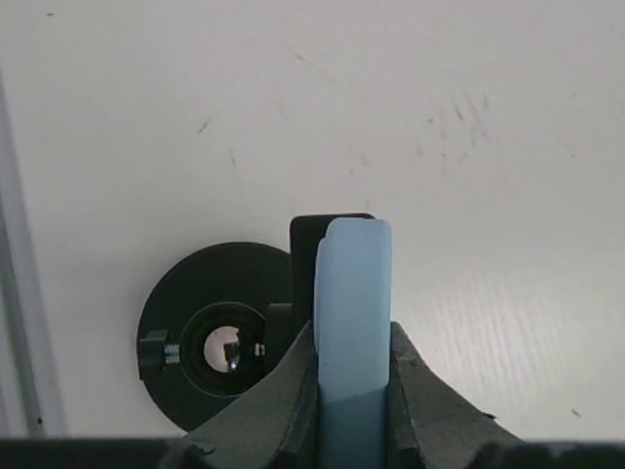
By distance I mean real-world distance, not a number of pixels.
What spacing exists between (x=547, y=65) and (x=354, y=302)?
13.72 inches

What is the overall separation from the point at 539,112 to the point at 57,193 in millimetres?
299

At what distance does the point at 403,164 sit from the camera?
37.2cm

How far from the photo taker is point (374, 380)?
10.2cm

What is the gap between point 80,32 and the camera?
361 millimetres

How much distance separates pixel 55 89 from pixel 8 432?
0.632 ft

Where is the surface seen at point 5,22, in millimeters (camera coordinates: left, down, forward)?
(172, -119, 357)

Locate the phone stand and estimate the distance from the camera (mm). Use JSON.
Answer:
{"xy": [213, 336], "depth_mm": 327}

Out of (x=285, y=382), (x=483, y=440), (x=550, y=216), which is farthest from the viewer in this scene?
(x=550, y=216)

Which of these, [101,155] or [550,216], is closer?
[101,155]

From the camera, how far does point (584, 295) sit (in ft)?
1.22

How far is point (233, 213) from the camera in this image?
13.96 inches

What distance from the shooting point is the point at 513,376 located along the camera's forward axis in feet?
1.17

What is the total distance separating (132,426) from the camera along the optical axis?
32.9 centimetres

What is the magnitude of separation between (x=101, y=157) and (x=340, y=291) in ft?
0.92

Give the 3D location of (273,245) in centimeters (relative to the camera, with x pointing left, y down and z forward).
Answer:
(2.2, 0.7, 35.4)

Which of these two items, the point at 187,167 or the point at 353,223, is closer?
the point at 353,223

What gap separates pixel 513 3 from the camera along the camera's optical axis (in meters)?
0.40
